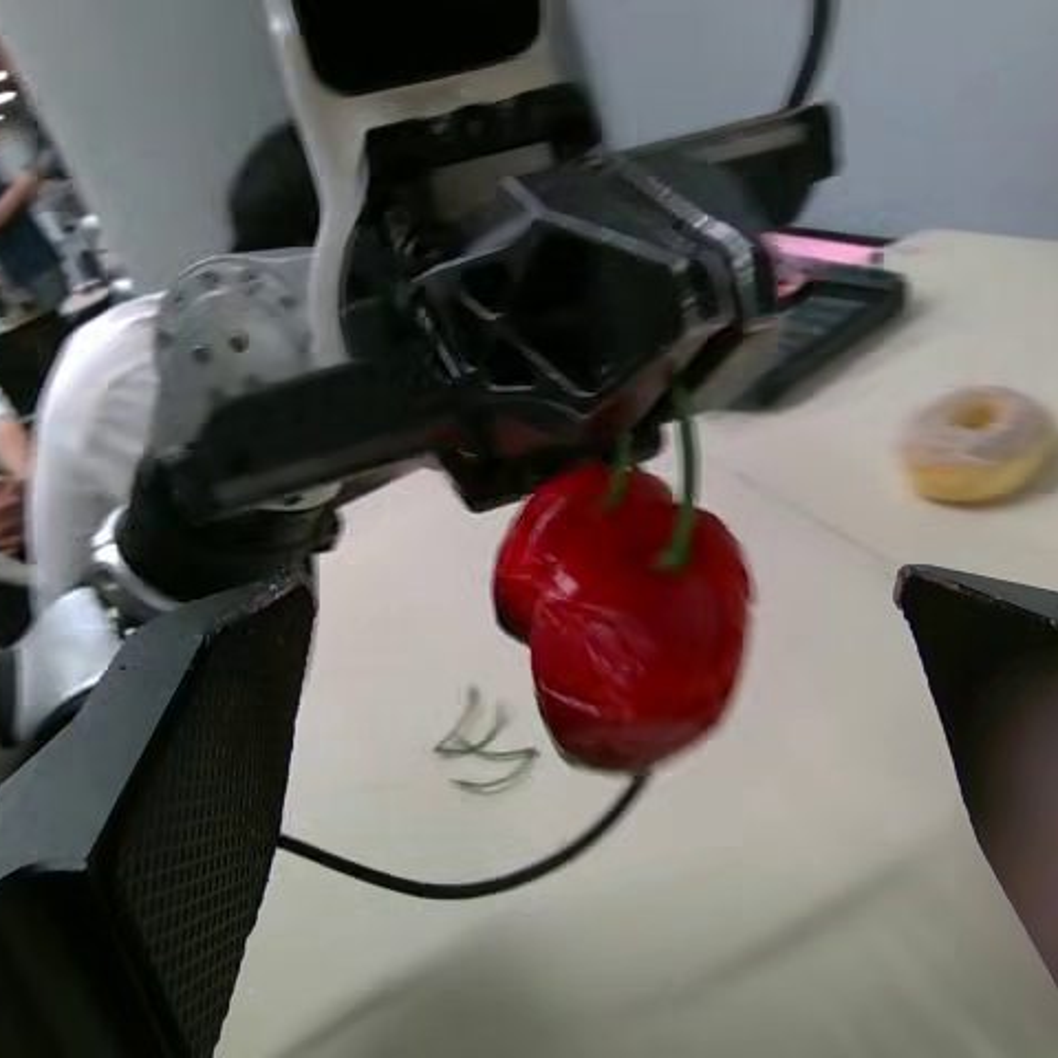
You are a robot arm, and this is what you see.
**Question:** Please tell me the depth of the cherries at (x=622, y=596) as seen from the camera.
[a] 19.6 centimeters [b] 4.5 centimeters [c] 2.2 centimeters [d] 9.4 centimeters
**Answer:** d

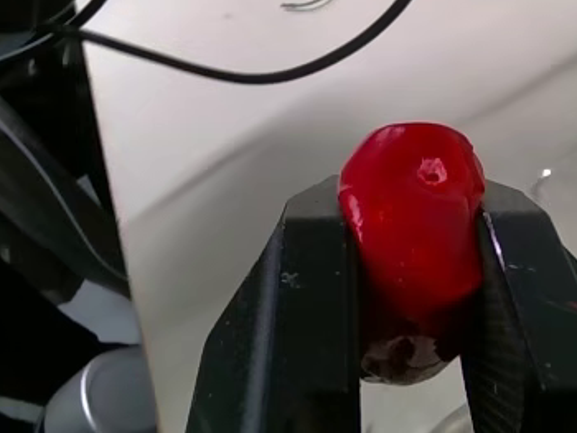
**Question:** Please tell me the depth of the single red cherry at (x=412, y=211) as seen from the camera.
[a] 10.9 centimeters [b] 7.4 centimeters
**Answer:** b

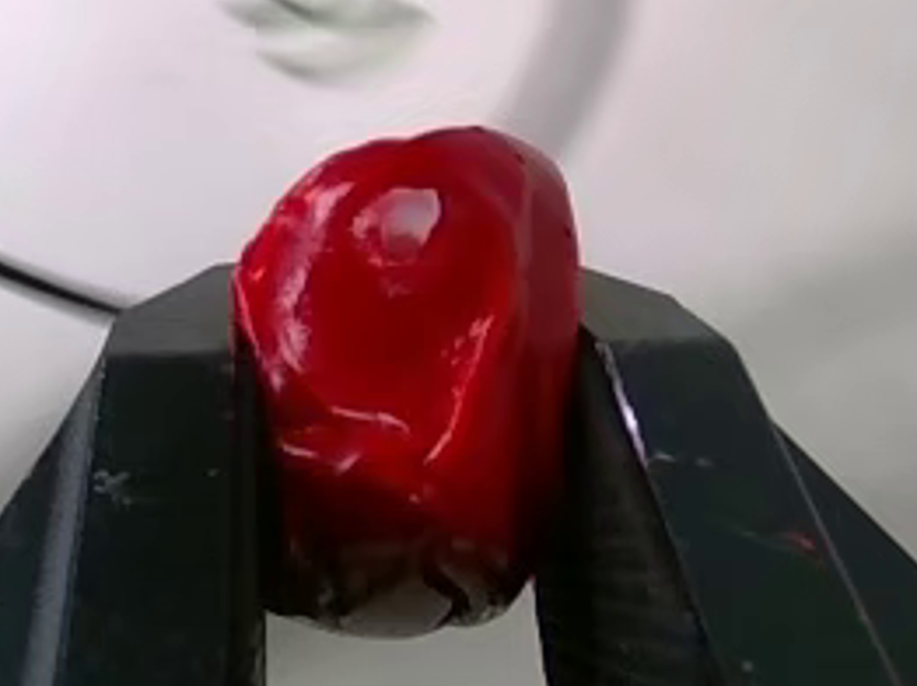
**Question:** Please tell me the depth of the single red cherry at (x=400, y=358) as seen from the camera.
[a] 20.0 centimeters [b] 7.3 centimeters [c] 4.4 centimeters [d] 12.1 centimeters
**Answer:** b

